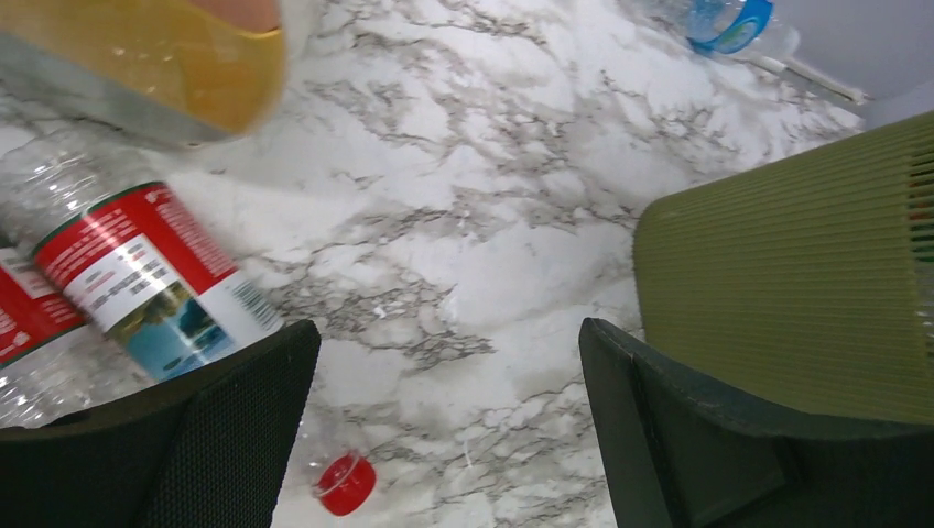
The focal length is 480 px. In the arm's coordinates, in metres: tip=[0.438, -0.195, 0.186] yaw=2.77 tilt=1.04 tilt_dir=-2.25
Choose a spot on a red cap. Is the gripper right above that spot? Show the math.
Red cap: pixel (348, 479)
Spot straight below the gripper: (332, 320)
Offset right in the image ≈ 0.002 m
Offset up in the image ≈ -0.084 m
Image right, in the arm's axes = (cos(yaw), sin(yaw)) = (cos(2.77), sin(2.77)) = (-0.932, 0.363)
Image up, in the arm's axes = (-sin(yaw), cos(yaw)) = (-0.363, -0.932)
Move = offset right × image right + offset up × image up = 0.002 × (-0.932, 0.363) + (-0.084) × (-0.363, -0.932) = (0.029, 0.079) m
New position = tip + move = (0.438, -0.195) + (0.029, 0.079) = (0.467, -0.116) m
Length of the move = √(0.029² + 0.079²) = 0.084 m
Lined up (within 0.02 m)? 0.084 ≥ 0.02, so no
